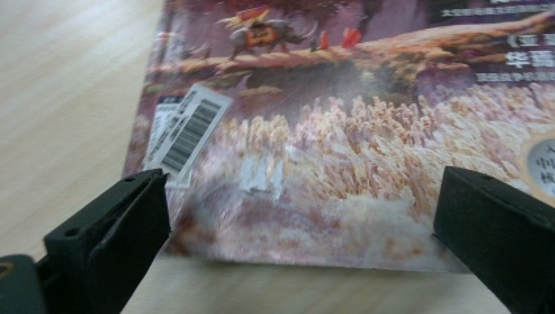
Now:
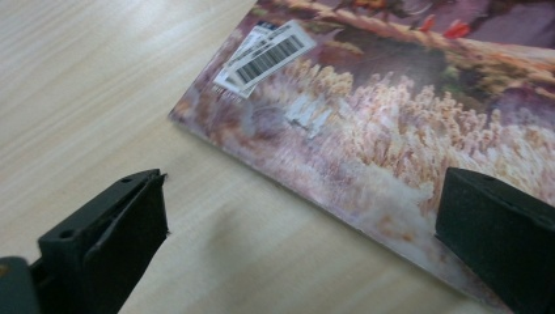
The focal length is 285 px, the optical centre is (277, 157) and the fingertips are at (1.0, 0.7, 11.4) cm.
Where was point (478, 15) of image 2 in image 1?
[360, 18]
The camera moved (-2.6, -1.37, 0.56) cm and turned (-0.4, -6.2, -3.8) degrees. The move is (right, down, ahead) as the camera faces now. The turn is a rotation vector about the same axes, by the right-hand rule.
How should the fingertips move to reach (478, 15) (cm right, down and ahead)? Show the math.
Same point in image 1: (360, 18)
Lens distortion: small
Corrected for the turn = (360, 18) rotated by (0.4, 6.2, 3.8) degrees = (405, 17)
Shift in x = 405 − 478 = -73 px
Pixels from centre = 405 − 277 = 128 px
Depth = (focal length × move right − pixels from centre × move ahead) ÷ shift = (285 × (-2.6) − 128 × 0.56) ÷ (-73) = (-741 − 71.68) ÷ (-73) = -812.68 ÷ (-73) = 11.1 cm
Right of the camera = (x − centre x) × depth ÷ focal length = (478 − 277) × 11.1 ÷ 285 = 7.8 cm
Down from the camera = (y − centre y) × depth ÷ focal length = (15 − 157) × 11.1 ÷ 285 = -5.5 cm
Offset = (right, down, depth) − fingertips = (7.8, -5.5, 11.1) − (1.0, 0.7, 11.4) = (6.8, -6.2, -0.3) cm
Would the fingertips close on that exact spot? no
